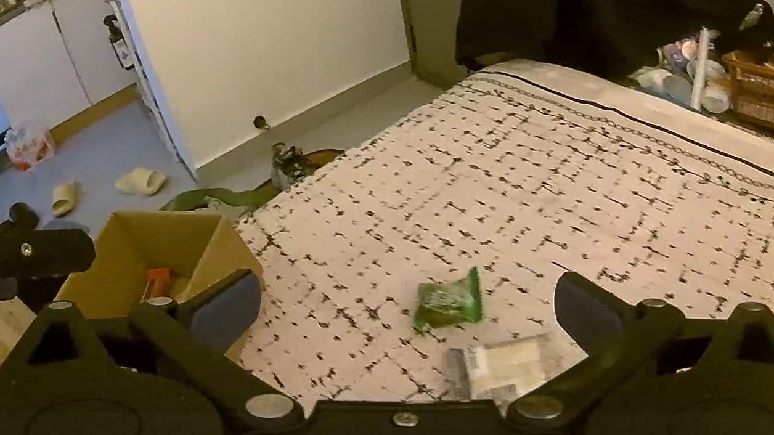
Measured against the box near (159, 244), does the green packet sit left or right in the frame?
Right.
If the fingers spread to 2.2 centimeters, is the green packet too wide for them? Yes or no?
Yes.
